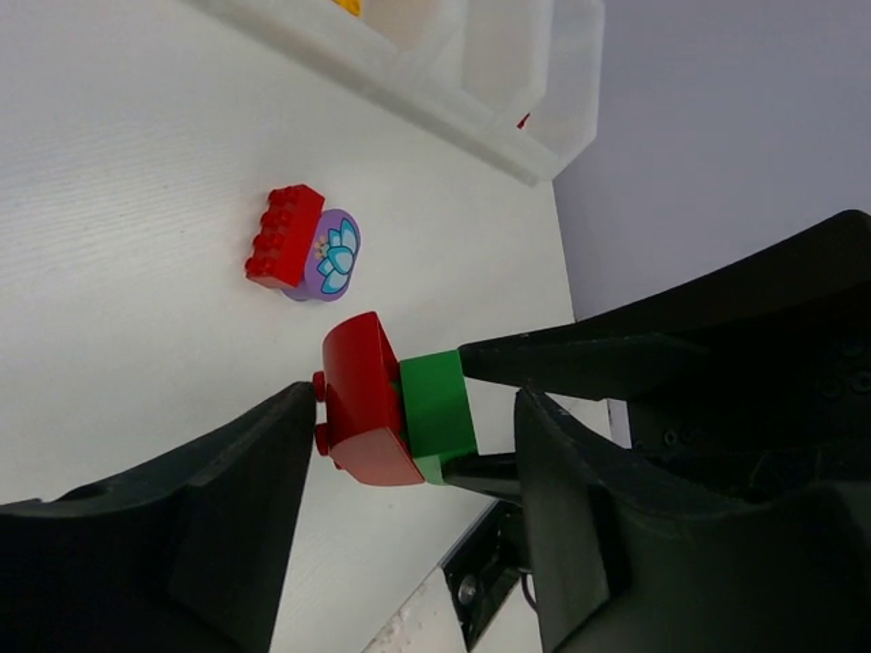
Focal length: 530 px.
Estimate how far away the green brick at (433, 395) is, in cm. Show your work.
Actual size ≈ 3.2 cm
Edge pixels: (426, 355), (446, 462)
Size in the image = sqrt((446 - 426)^2 + (462 - 355)^2) = 109 px
Distance from the camera = focal length * actual size / size in the image = 530 * 3.2 / 109 = 15.6 cm
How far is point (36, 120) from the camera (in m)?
0.248
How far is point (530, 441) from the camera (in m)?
0.123
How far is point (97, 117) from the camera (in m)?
0.268
